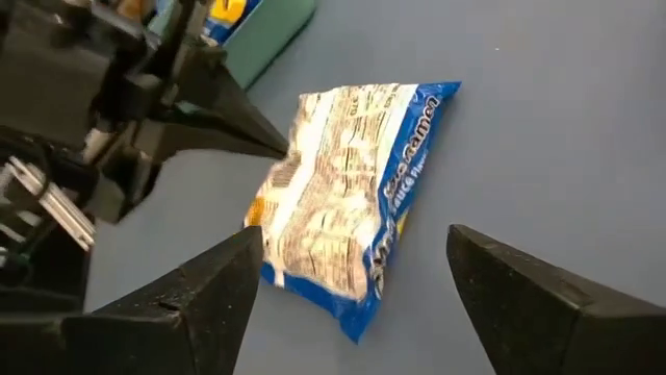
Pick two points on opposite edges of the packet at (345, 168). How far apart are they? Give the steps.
Real size ≈ 12.8 cm
Opposite edges: (300, 293), (376, 84)
Size in the image = √((376 − 300)² + (293 − 84)²) = 222 px
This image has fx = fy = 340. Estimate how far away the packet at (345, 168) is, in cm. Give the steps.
Distance from the camera = focal length × real size ÷ size in the image = 340 × 12.8 ÷ 222 = 19.6 cm
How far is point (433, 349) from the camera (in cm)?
15.2
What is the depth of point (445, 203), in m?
0.178
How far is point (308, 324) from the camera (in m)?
0.197
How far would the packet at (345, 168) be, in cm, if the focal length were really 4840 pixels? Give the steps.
Distance from the camera = focal length × real size ÷ size in the image = 4840 × 12.8 ÷ 222 = 279.1 cm
